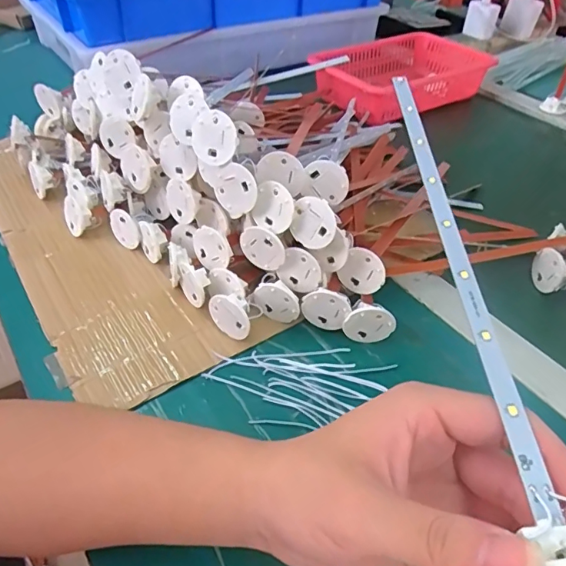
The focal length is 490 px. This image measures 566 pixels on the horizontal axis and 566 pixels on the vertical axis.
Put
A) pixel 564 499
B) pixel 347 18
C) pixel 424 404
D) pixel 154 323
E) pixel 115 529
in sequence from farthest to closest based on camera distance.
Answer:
1. pixel 347 18
2. pixel 154 323
3. pixel 115 529
4. pixel 424 404
5. pixel 564 499

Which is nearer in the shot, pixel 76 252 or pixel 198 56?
pixel 76 252

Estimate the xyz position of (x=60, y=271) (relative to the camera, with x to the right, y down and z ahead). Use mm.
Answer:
(-201, -10, 444)

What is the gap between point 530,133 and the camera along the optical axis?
0.734 m

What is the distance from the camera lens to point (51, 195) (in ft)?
1.689

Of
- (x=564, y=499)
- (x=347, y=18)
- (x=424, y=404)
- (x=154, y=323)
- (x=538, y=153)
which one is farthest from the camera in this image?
(x=347, y=18)

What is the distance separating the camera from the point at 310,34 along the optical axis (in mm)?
808

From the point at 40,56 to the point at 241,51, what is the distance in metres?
0.388

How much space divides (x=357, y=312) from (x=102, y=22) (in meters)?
0.572

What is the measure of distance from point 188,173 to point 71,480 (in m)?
0.250

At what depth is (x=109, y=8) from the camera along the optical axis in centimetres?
63.5

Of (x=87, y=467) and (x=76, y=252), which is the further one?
(x=76, y=252)

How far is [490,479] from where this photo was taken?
0.631 ft

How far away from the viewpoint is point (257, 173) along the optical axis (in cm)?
38.2

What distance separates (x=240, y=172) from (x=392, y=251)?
0.175 m

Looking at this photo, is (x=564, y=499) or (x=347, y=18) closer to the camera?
(x=564, y=499)

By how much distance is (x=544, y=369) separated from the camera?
1.228 ft

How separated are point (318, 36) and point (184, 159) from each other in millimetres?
539

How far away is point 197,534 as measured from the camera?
0.226 m

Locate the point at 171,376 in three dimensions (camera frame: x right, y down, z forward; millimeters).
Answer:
(-81, 68, 357)

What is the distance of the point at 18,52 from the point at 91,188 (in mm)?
549

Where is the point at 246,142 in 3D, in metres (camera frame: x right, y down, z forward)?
(-0.030, -0.117, 0.410)

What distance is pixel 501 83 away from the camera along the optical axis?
2.525 feet
